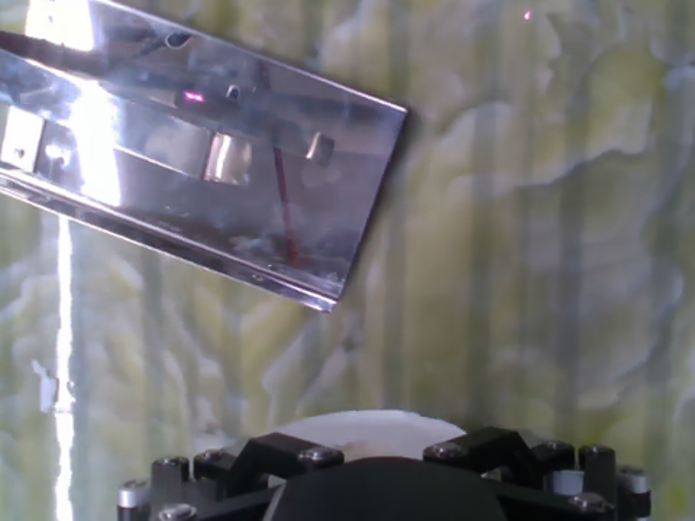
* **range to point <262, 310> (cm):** 31.9
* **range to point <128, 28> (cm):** 31.0
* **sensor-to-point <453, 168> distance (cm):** 29.4
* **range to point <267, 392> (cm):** 32.2
